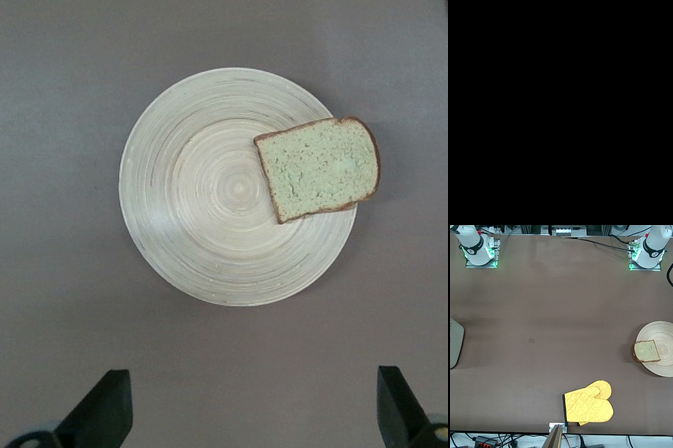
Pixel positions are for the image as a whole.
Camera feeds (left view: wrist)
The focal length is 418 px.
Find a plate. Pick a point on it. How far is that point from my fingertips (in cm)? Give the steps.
Where the fingertips would meet: pixel (256, 376), depth ≈ 16.4 cm
Plate: pixel (205, 187), depth ≈ 55.3 cm
Forward = object depth − fingertip depth = 55.3 − 16.4 = 38.9 cm
Right of the fingertips ≈ -9.2 cm
Down from the fingertips ≈ -10.4 cm
Total distance = √(forward² + right² + down²) = √(38.9² + (-9.2)² + (-10.4)²) = 41.3 cm
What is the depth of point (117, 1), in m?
0.528
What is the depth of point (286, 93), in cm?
50.6
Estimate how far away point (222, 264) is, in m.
0.557
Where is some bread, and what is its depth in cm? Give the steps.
Pixel: (317, 168)
Opposite edges: (268, 181), (379, 152)
Apparent size = √((379 − 268)² + (181 − 152)²) = 115 px
True size ≈ 14.1 cm
Distance = focal length × true size ÷ apparent size = 418 × 14.1 ÷ 115 = 51.3 cm
